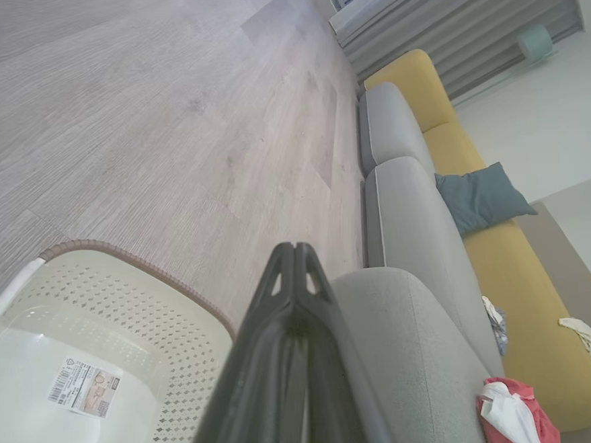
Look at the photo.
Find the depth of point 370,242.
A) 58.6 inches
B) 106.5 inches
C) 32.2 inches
A
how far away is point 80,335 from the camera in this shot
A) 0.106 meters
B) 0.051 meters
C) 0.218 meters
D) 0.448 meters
D
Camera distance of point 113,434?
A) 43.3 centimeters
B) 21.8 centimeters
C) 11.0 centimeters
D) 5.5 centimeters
A
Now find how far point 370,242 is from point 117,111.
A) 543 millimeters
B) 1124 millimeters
B
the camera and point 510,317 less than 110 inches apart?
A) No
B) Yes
B
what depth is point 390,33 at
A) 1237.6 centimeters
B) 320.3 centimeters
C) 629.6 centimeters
B
